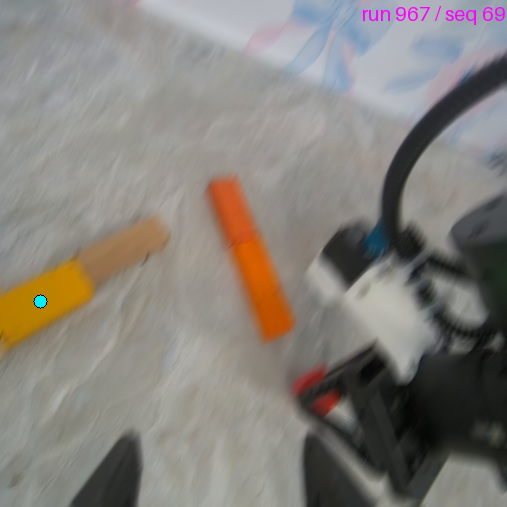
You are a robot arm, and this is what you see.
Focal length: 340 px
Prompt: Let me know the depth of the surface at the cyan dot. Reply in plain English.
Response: Somewhere near 22.4 centimetres.

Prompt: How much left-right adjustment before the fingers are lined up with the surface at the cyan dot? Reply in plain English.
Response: Looks like 12.2 centimetres left.

